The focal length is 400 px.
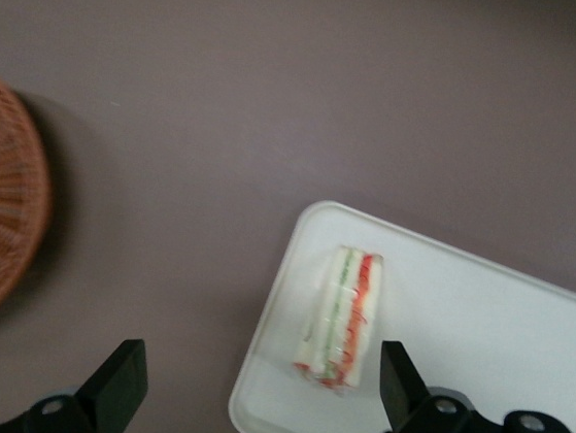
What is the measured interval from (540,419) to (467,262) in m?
0.35

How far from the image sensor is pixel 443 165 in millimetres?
423

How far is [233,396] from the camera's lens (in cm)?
42.7

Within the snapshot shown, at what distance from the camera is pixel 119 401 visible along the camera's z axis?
12.7cm

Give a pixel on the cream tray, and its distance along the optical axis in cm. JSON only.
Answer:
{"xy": [499, 358], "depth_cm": 41.1}

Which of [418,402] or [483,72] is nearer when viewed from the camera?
[418,402]

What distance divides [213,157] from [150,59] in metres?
0.13

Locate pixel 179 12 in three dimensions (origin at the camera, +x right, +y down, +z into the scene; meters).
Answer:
(-0.121, -0.227, 0.446)

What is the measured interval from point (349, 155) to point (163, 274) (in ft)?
0.79

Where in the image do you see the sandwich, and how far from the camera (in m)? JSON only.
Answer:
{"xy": [343, 315], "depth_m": 0.362}

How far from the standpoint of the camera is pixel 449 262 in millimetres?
418

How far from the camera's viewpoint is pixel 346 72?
1.420ft

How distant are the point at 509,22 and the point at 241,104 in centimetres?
30.2

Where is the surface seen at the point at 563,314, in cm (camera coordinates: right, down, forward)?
(28.8, 10.3, 40.9)

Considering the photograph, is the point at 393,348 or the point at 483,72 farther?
the point at 483,72

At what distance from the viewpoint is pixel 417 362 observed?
41.7 cm

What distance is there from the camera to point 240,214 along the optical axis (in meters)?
0.44

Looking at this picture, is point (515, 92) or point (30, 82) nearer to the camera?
point (515, 92)

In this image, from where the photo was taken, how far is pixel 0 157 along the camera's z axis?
436 mm
